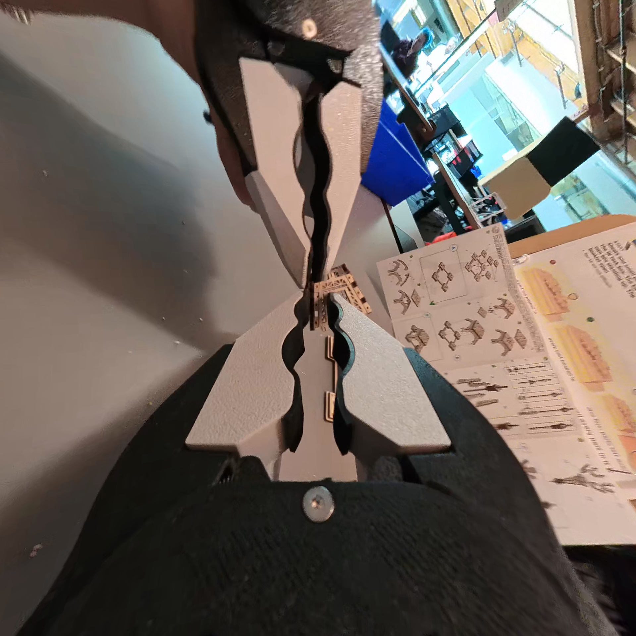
Camera-to-point at (x=467, y=148) range? Give it in centimeters. Return JSON.
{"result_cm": 384.3}

The point at (x=299, y=12) — depth? Give it in centimeters. Return JSON.
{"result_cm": 11.1}

does the point at (x=428, y=90) sit further than 900 centimetres away from the lens
Return JSON.
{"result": false}

What's the camera depth reading for the point at (x=528, y=248)? Give it in centimeters. Return JSON.
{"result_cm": 37.5}

Tell me the distance from the camera to the point at (x=92, y=386). Give it in centimeters. Return JSON.
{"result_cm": 13.6}

Is the point at (x=274, y=99) in front of the point at (x=81, y=132), as seen from the camera? Return JSON.
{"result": true}

